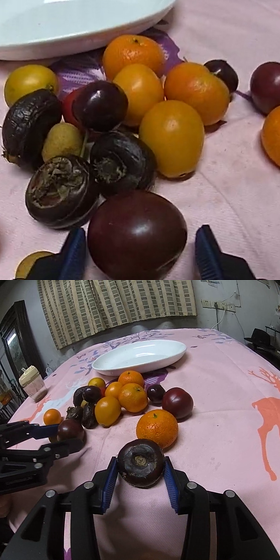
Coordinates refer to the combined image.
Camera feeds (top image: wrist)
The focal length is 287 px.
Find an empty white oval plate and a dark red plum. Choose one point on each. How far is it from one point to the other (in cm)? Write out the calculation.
Empty white oval plate: at (64, 10), depth ≈ 29.7 cm
Dark red plum: at (137, 237), depth ≈ 10.5 cm
Offset across the image ≈ 22.6 cm
Depth offset = 29.7 - 10.5 = 19.2 cm
Distance = √(offset across the image² + depth offset²) = √(22.6² + 19.2²) = 29.7 cm
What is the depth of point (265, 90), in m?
0.18
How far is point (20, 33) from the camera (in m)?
0.26
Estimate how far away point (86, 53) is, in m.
0.24
